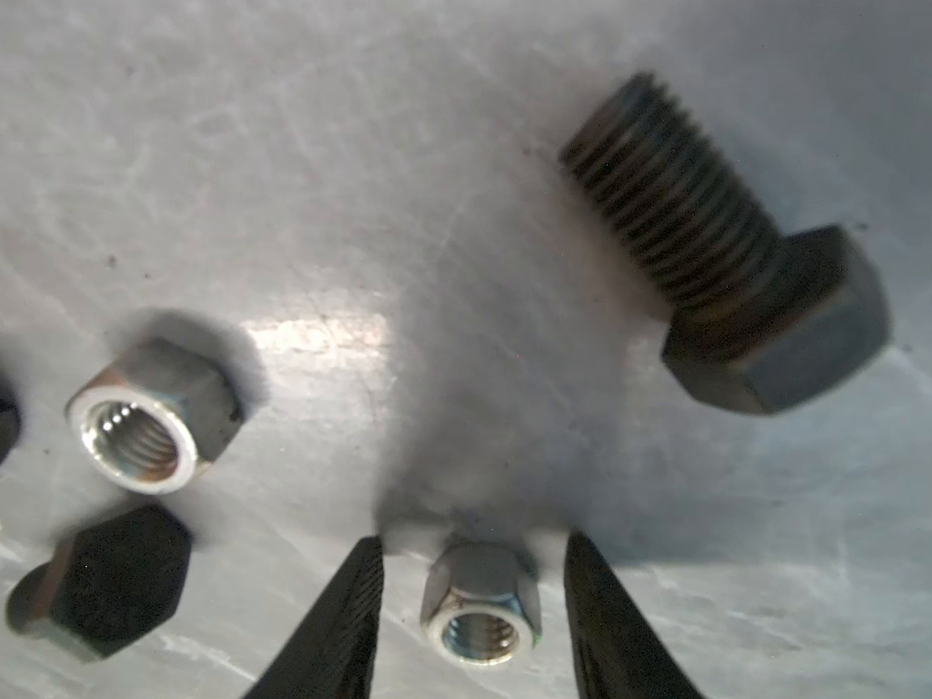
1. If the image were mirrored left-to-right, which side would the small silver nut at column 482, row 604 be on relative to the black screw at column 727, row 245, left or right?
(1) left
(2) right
(2) right
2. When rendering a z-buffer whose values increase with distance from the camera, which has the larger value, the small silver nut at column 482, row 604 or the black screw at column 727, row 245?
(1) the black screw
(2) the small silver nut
(2) the small silver nut
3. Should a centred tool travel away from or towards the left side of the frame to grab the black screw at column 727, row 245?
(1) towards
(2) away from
(2) away from
